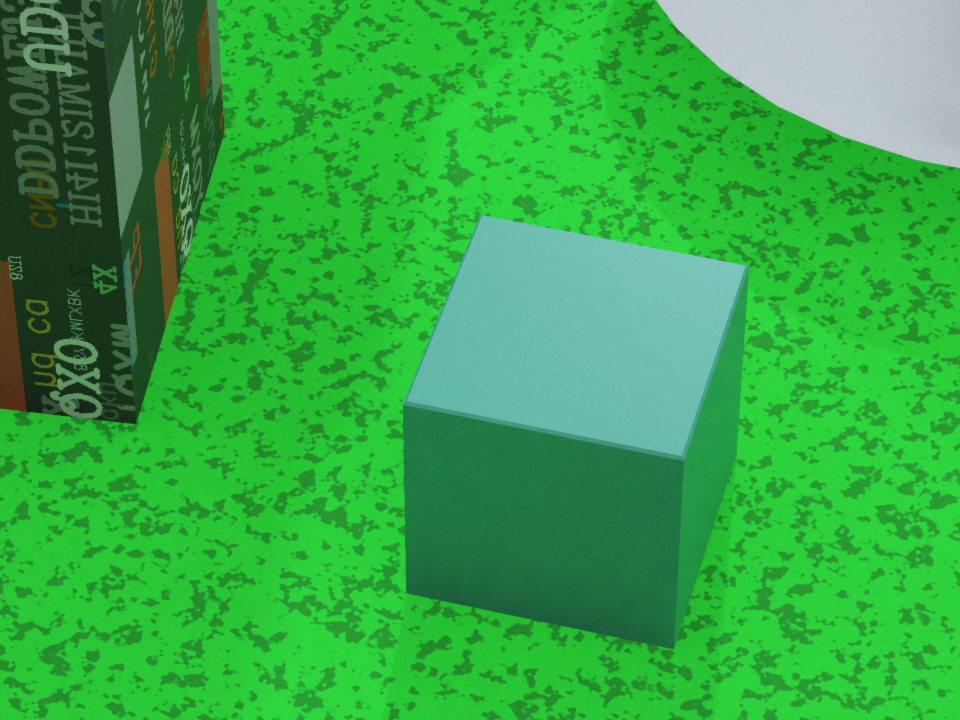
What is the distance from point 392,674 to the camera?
2.453ft

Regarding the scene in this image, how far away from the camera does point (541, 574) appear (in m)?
0.75

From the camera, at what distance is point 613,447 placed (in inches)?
28.26

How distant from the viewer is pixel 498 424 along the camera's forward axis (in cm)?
72.2

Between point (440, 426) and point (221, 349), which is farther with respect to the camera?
point (221, 349)

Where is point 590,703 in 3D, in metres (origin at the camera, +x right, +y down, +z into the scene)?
(0.020, 0.063, 0.743)

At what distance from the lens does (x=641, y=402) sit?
2.378 feet

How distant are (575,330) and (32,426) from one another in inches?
4.72

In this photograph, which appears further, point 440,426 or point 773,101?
point 773,101

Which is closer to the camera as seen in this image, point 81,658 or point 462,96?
point 81,658

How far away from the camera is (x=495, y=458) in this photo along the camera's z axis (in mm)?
728

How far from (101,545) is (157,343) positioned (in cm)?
5.2

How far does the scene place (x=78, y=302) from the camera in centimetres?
77.0

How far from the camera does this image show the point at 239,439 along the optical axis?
79.0cm

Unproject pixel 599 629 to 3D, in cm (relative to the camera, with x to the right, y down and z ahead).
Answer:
(2.2, 5.0, 75.3)

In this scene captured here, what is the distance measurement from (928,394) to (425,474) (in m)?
0.12

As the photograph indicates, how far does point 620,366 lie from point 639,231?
0.10m
